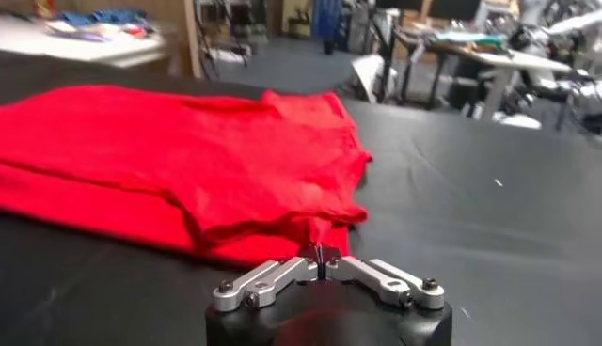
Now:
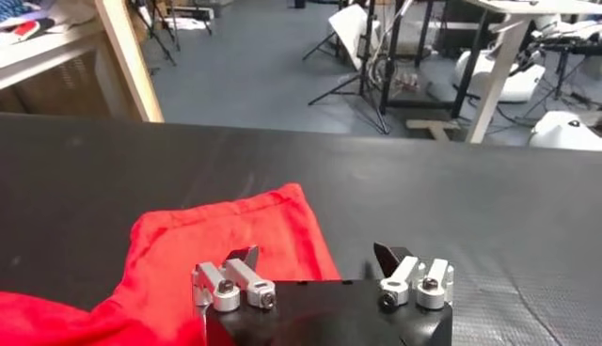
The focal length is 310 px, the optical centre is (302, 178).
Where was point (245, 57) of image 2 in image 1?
[275, 88]
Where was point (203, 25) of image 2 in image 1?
[241, 59]
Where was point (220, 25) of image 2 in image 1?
[255, 61]
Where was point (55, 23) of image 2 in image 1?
[155, 32]
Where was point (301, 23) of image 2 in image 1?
[327, 67]
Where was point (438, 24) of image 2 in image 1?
[450, 79]
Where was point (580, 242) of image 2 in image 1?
[459, 143]
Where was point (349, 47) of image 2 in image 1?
[367, 86]
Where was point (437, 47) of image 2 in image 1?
[449, 99]
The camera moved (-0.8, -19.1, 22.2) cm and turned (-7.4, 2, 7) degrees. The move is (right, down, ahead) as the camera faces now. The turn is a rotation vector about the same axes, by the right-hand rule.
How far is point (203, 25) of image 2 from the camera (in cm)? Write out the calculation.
Match in image 1: (241, 59)
Lens distortion: small
Without the rotation = (241, 59) rotated by (7.4, -2, -7) degrees = (208, 19)
Parallax in y = 19 - 25 = -6 px, too small to triangulate
Depth by eye ≈ 405.1 cm
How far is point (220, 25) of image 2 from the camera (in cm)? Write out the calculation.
Match in image 1: (255, 61)
Lens distortion: small
Without the rotation = (255, 61) rotated by (7.4, -2, -7) degrees = (223, 20)
Parallax in y = 20 - 25 = -5 px, too small to triangulate
Depth by eye ≈ 415.5 cm
